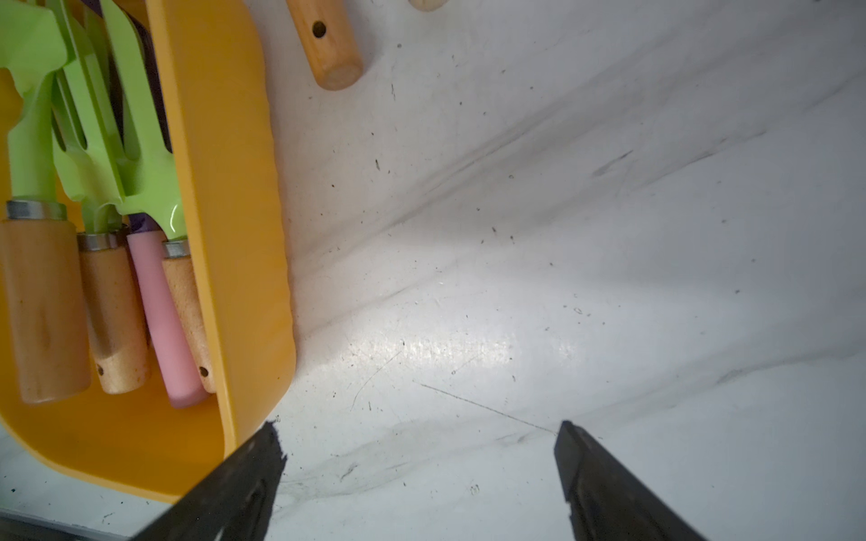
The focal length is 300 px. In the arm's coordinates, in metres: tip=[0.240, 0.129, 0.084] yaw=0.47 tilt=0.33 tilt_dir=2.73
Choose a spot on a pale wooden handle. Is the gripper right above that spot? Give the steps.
Pale wooden handle: pixel (323, 25)
Where the gripper would land: (454, 340)
Error right in the image ≈ -0.053 m
Error up in the image ≈ 0.135 m
Image right, in the arm's axes = (cos(yaw), sin(yaw)) = (cos(0.47), sin(0.47)) = (0.892, 0.453)
Image up, in the arm's axes = (-sin(yaw), cos(yaw)) = (-0.453, 0.892)
Move = error right × image right + error up × image up = -0.053 × (0.892, 0.453) + 0.135 × (-0.453, 0.892) = (-0.108, 0.096) m
New position = tip + move = (0.240, 0.129) + (-0.108, 0.096) = (0.132, 0.225) m
Distance to move = √((-0.108)² + 0.096²) = 0.144 m
Lined up (within 0.02 m)? 0.144 ≥ 0.02, so no
